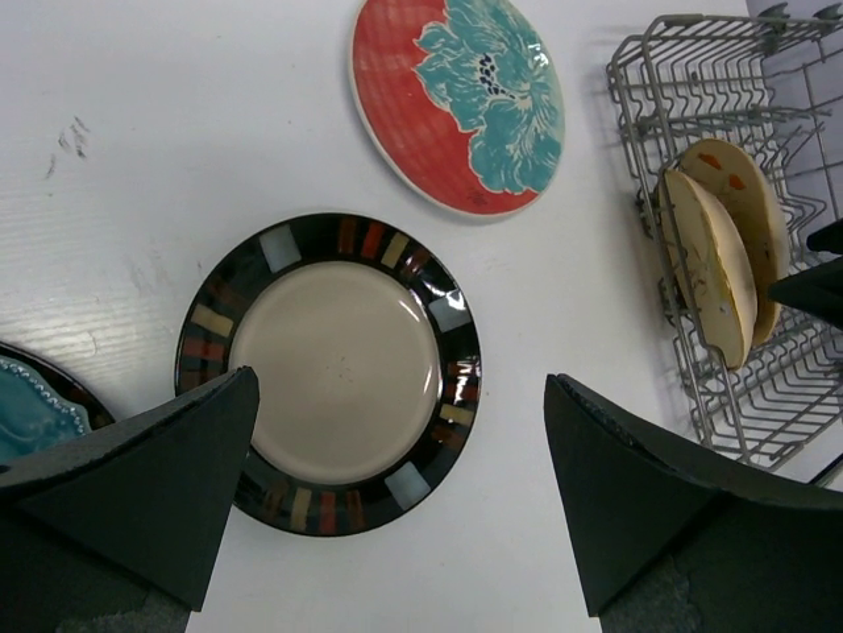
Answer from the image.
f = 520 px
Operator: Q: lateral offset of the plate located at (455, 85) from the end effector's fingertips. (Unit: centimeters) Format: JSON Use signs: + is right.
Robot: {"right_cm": 3.2}
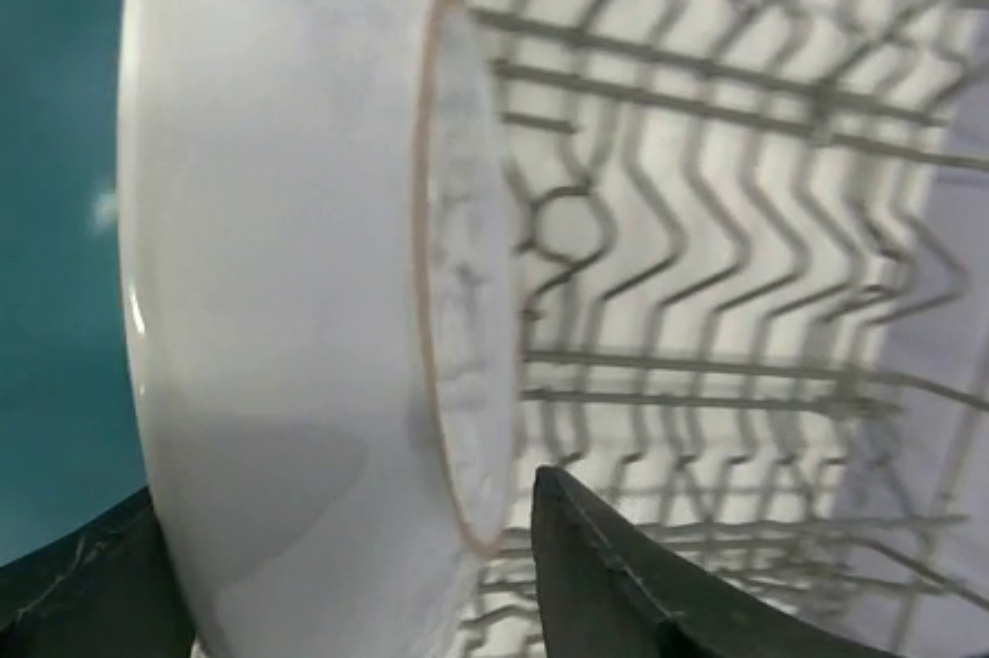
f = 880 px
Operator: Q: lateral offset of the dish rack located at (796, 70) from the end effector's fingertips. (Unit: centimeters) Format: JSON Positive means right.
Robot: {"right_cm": 16.1}
